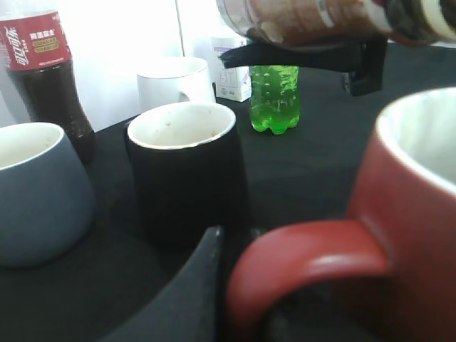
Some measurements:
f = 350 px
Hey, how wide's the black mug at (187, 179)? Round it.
8 cm.
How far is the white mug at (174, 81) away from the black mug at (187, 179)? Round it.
16 cm.
